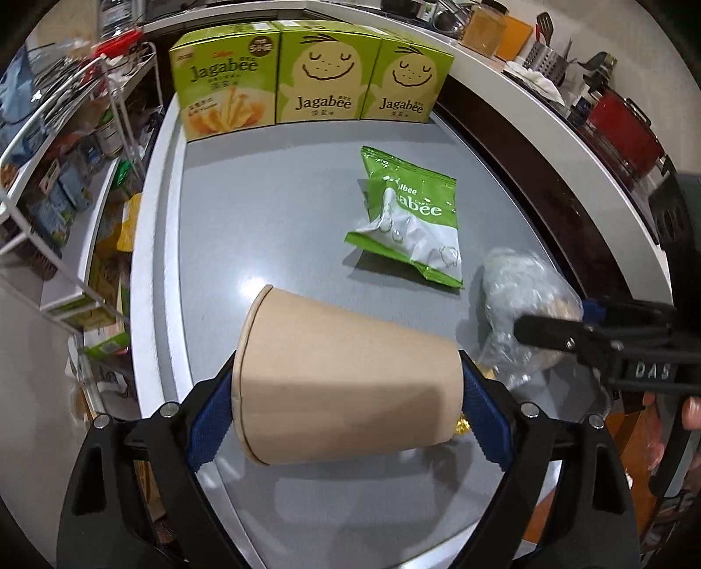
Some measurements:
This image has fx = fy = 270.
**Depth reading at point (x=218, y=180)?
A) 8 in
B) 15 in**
A

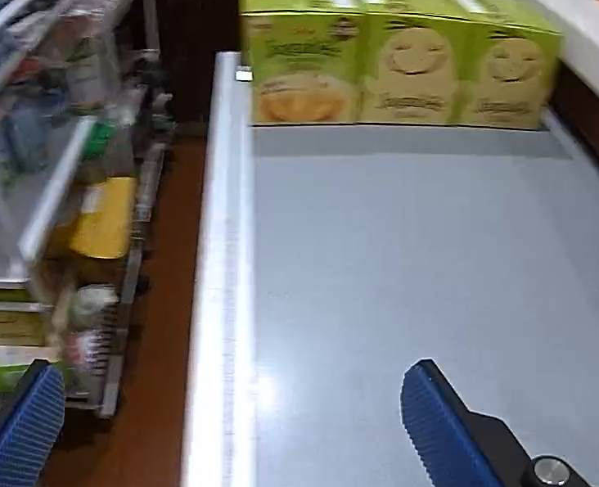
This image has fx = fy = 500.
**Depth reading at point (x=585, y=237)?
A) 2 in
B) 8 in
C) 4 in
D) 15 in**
D

